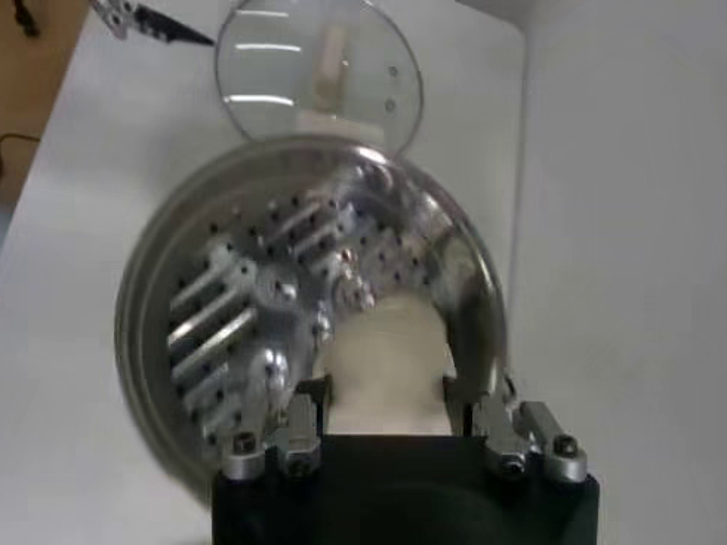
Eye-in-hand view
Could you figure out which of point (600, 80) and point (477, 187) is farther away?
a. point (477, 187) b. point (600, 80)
a
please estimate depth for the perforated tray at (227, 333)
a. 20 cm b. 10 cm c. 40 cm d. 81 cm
c
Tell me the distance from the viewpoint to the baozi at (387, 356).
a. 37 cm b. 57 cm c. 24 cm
c
